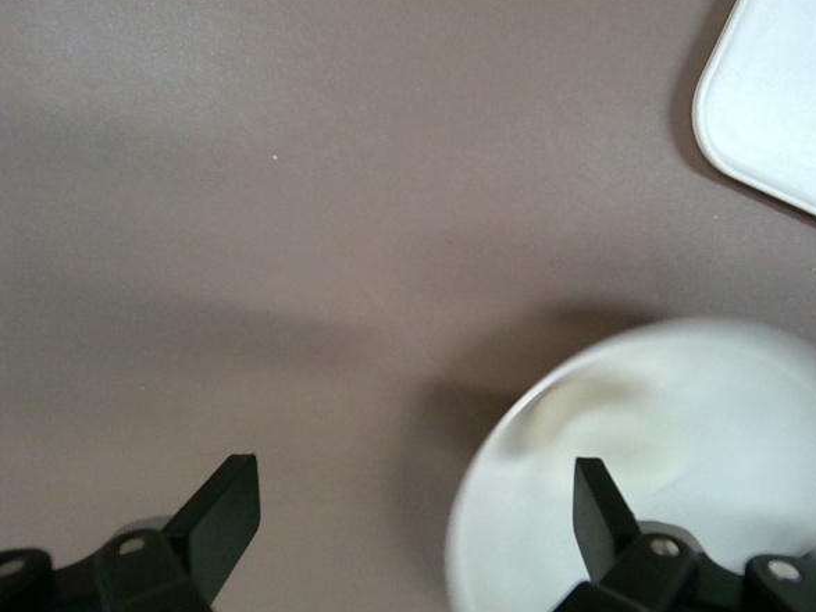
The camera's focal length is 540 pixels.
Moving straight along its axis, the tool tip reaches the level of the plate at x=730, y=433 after 0.089 m.
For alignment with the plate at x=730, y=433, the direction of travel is right.
